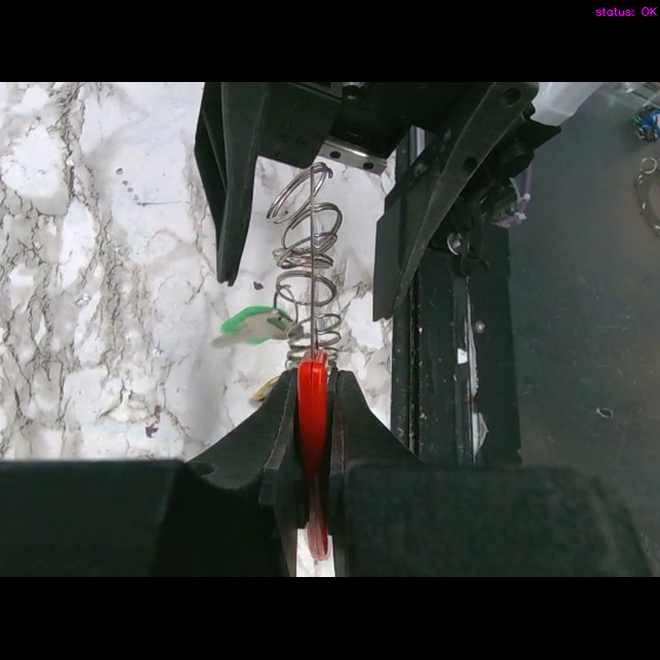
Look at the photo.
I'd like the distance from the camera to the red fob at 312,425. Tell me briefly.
0.113 m or so.

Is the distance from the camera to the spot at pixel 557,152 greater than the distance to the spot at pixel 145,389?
Yep

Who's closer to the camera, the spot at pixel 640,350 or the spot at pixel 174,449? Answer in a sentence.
The spot at pixel 174,449 is in front.

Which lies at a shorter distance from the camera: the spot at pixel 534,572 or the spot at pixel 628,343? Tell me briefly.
The spot at pixel 534,572, I think.

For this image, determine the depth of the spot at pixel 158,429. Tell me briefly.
Maybe 0.361 m.

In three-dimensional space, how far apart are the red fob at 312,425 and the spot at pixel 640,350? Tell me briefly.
Roughly 0.642 m.

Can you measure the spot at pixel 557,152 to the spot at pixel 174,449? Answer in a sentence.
The distance is about 0.634 m.

